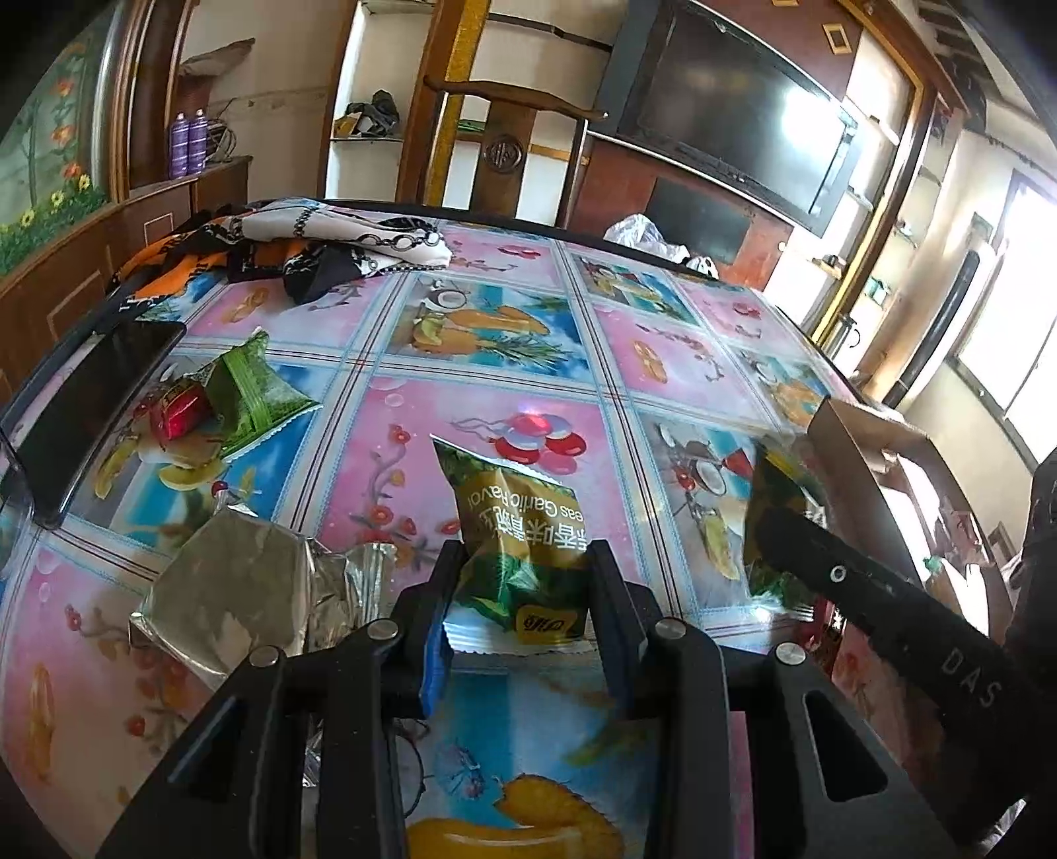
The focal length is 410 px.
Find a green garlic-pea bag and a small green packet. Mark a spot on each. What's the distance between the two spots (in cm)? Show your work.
Green garlic-pea bag: pixel (509, 509), depth ≈ 10.5 cm
Small green packet: pixel (257, 390), depth ≈ 14.5 cm
Offset in the image plane ≈ 11.7 cm
Depth offset = 14.5 - 10.5 = 4.0 cm
Distance = √(offset in the image plane² + depth offset²) = √(11.7² + 4.0²) = 12.4 cm
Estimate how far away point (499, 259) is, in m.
0.371
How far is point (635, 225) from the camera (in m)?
1.315
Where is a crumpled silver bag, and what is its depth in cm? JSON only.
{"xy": [224, 595], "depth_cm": 8.6}
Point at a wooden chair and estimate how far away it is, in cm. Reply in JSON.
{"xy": [502, 145], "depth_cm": 79.9}
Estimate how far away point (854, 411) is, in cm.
26.5
